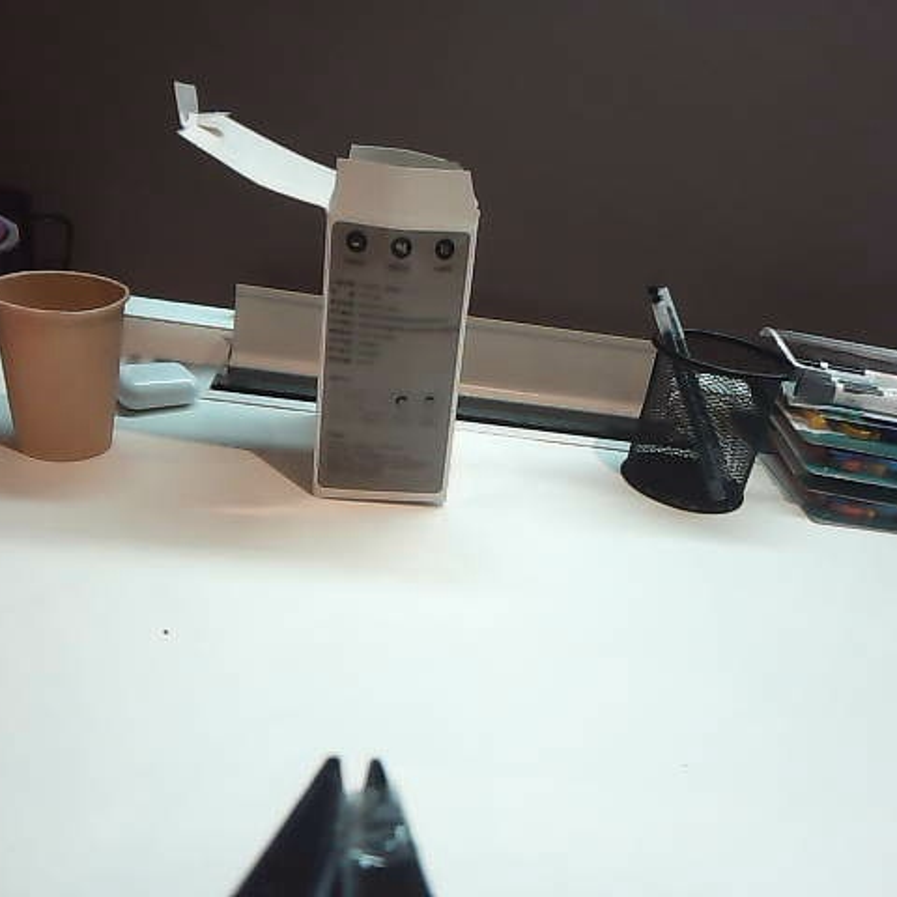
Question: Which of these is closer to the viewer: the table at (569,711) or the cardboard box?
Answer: The table, it seems.

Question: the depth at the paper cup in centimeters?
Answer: 45.7cm from the camera.

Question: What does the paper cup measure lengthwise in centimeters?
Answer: Probably 11.0cm.

